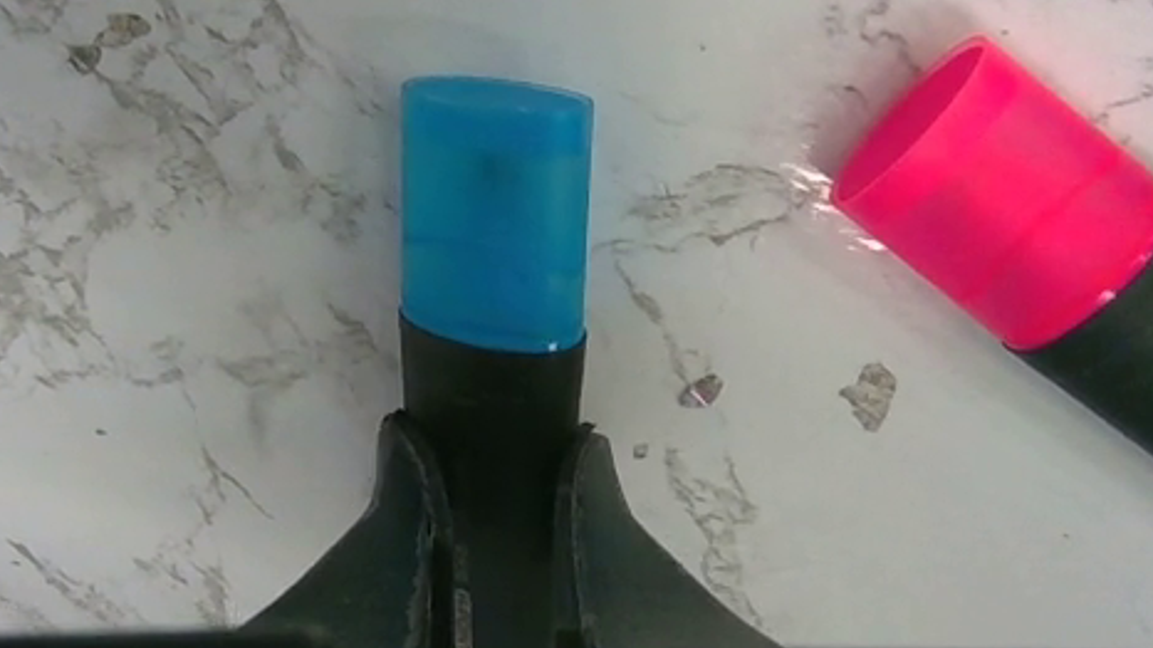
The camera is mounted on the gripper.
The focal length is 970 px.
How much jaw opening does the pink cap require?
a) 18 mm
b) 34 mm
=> b) 34 mm
